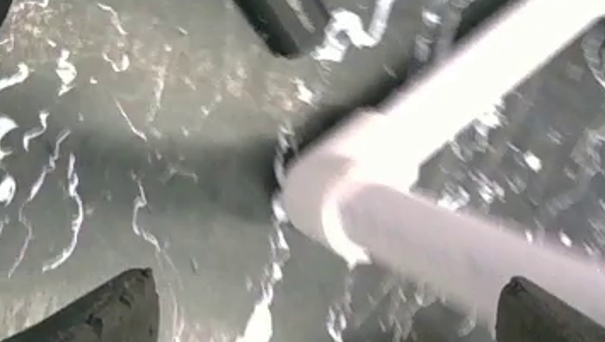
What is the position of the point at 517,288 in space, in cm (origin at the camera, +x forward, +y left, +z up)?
(13.3, -4.0, -2.2)

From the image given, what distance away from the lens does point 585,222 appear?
0.368 meters

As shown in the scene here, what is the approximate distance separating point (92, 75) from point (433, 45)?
0.460ft

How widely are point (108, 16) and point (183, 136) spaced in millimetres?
49

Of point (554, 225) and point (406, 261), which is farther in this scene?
point (554, 225)

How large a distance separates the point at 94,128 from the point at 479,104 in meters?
0.148

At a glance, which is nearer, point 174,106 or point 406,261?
point 406,261

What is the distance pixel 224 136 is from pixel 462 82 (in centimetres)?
9.5

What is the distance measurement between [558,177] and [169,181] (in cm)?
19.3

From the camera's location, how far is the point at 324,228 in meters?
0.248

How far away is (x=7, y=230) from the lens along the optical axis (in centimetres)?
24.9

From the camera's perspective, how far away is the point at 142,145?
0.264 meters

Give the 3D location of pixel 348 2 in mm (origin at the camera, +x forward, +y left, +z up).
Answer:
(290, -18, 66)

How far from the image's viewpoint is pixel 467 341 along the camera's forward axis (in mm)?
347

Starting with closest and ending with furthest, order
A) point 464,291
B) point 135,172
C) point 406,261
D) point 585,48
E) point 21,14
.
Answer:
point 464,291 < point 406,261 < point 21,14 < point 135,172 < point 585,48

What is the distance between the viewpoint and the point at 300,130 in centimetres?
29.0

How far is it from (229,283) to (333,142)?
0.069 meters

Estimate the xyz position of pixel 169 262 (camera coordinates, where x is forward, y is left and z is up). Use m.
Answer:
(0.276, 0.049, -0.034)

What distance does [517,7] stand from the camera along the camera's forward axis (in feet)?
0.997

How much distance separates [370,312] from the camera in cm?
31.9

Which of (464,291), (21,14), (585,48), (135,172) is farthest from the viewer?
(585,48)

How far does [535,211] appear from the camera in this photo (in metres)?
0.353

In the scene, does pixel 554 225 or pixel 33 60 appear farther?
pixel 554 225
